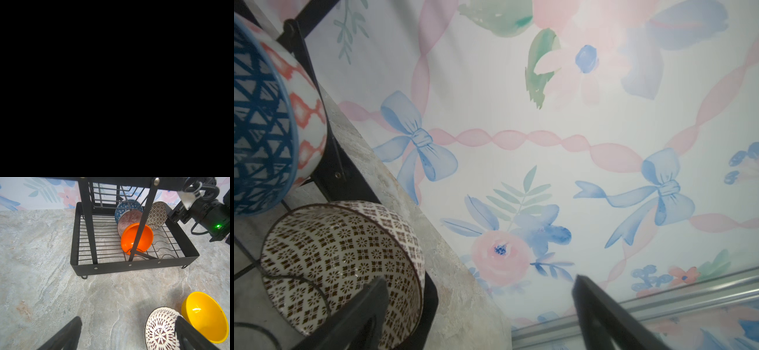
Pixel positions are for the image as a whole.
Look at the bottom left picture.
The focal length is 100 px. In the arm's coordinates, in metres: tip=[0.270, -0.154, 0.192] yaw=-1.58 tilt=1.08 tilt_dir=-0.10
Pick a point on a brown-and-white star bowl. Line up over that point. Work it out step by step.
Brown-and-white star bowl: at (158, 331)
Where the gripper would land: (115, 331)
Offset right in the image ≈ 0.111 m
Offset up in the image ≈ -0.001 m
Image right, in the arm's axes = (cos(yaw), sin(yaw)) = (cos(-1.58), sin(-1.58)) = (-0.009, -1.000)
Image up, in the arm's axes = (-sin(yaw), cos(yaw)) = (1.000, -0.009)
Move = offset right · image right + offset up · image up = 0.111 · (-0.009, -1.000) + (-0.001) · (1.000, -0.009) = (-0.002, -0.111) m
New position = tip + move = (0.270, -0.154) + (-0.002, -0.111) = (0.268, -0.265) m
Length of the move = √((-0.002)² + (-0.111)²) = 0.111 m
Lined up before the move (within 0.02 m)? 0.111 ≥ 0.02, so no
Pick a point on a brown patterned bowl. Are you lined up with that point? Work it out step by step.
Brown patterned bowl: at (157, 214)
Where the gripper would land: (115, 331)
Offset right in the image ≈ 0.151 m
Offset up in the image ≈ 0.402 m
Image right, in the arm's axes = (cos(yaw), sin(yaw)) = (cos(-1.58), sin(-1.58)) = (-0.009, -1.000)
Image up, in the arm's axes = (-sin(yaw), cos(yaw)) = (1.000, -0.009)
Move = offset right · image right + offset up · image up = 0.151 · (-0.009, -1.000) + 0.402 · (1.000, -0.009) = (0.401, -0.155) m
New position = tip + move = (0.270, -0.154) + (0.401, -0.155) = (0.671, -0.309) m
Length of the move = √(0.401² + (-0.155)²) = 0.430 m
Lined up (within 0.02 m)? 0.430 ≥ 0.02, so no
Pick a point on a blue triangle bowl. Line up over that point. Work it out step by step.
Blue triangle bowl: at (119, 213)
Where the gripper would land: (115, 331)
Offset right in the image ≈ -0.014 m (as if seen from straight overhead; perspective puts the point's pixel right of the landing spot)
Offset up in the image ≈ 0.342 m
Image right, in the arm's axes = (cos(yaw), sin(yaw)) = (cos(-1.58), sin(-1.58)) = (-0.009, -1.000)
Image up, in the arm's axes = (-sin(yaw), cos(yaw)) = (1.000, -0.009)
Move = offset right · image right + offset up · image up = -0.014 · (-0.009, -1.000) + 0.342 · (1.000, -0.009) = (0.342, 0.011) m
New position = tip + move = (0.270, -0.154) + (0.342, 0.011) = (0.612, -0.143) m
Length of the move = √(0.342² + 0.011²) = 0.342 m
Lined up before the move (within 0.02 m)? 0.342 ≥ 0.02, so no
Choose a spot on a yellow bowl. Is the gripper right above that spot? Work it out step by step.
Yellow bowl: at (206, 316)
Where the gripper would land: (115, 331)
Offset right in the image ≈ 0.261 m
Offset up in the image ≈ 0.032 m
Image right, in the arm's axes = (cos(yaw), sin(yaw)) = (cos(-1.58), sin(-1.58)) = (-0.009, -1.000)
Image up, in the arm's axes = (-sin(yaw), cos(yaw)) = (1.000, -0.009)
Move = offset right · image right + offset up · image up = 0.261 · (-0.009, -1.000) + 0.032 · (1.000, -0.009) = (0.030, -0.261) m
New position = tip + move = (0.270, -0.154) + (0.030, -0.261) = (0.300, -0.415) m
Length of the move = √(0.030² + (-0.261)²) = 0.263 m
Lined up (within 0.02 m)? 0.263 ≥ 0.02, so no
